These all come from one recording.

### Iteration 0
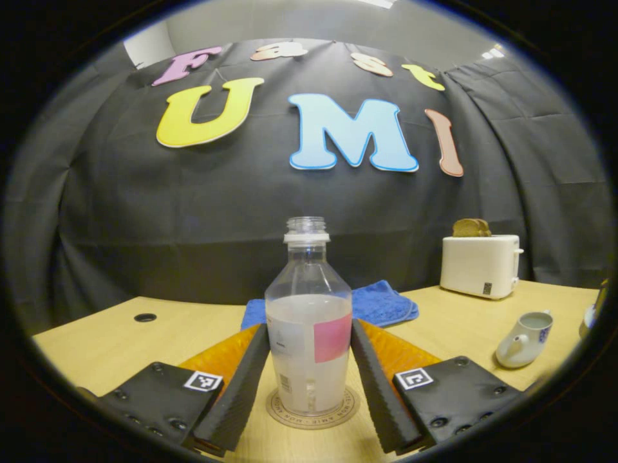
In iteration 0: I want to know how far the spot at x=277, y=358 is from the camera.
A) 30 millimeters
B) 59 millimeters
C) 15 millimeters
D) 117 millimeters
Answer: D)

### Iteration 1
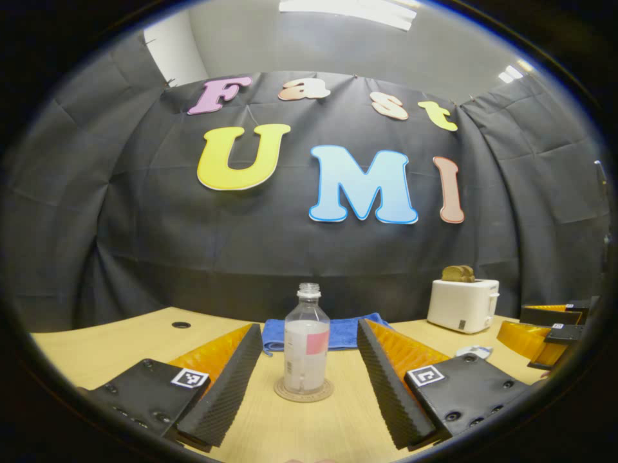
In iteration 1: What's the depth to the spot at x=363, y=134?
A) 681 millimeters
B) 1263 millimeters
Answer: A)
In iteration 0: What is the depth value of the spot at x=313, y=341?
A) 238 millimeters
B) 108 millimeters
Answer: B)
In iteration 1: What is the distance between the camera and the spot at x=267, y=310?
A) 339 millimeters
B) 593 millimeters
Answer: B)
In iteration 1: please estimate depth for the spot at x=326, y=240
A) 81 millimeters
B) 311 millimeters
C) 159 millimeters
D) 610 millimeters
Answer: D)
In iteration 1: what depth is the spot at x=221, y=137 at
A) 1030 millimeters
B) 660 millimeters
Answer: B)
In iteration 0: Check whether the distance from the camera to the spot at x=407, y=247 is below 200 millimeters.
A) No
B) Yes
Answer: A)
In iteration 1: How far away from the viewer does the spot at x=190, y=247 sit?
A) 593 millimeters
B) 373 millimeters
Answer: A)
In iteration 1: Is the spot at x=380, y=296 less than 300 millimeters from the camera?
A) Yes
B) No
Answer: B)
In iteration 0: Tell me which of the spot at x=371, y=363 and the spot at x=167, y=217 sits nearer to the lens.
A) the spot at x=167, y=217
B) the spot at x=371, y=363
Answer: B)
